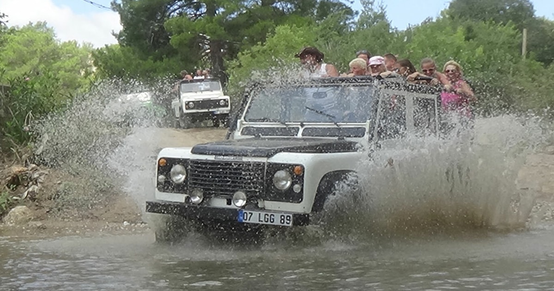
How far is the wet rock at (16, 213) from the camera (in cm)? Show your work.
Edges: (2, 219), (33, 213)
Actual size ≈ 41.2 cm
Size in the image = √((33 - 2)² + (219 - 213)²) = 32 px
Focal length ≈ 820 px
Depth = focal length · actual size / size in the image = 820 · 41.2 / 32 = 1055.8 cm
